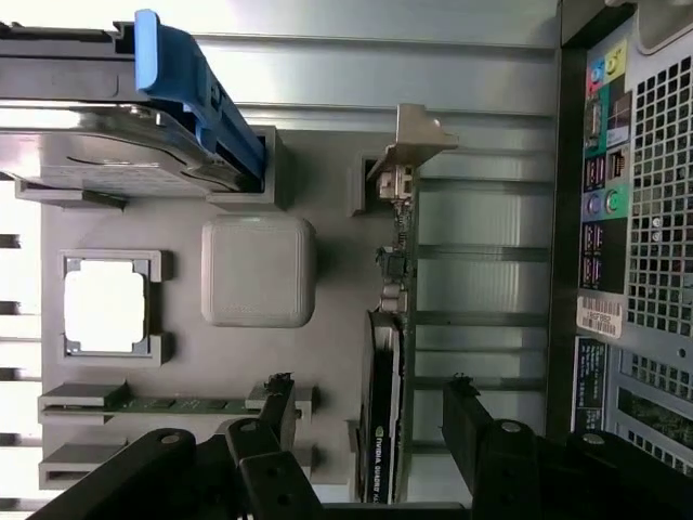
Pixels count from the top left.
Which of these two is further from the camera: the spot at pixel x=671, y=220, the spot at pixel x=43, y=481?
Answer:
The spot at pixel x=43, y=481 lies farther out.
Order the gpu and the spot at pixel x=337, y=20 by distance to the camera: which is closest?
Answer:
The nearer one is the gpu.
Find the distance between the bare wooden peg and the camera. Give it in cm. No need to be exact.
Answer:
I don't see any bare wooden peg in this image.
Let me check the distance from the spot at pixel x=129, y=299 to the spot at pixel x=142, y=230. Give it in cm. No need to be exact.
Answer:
roughly 4 cm
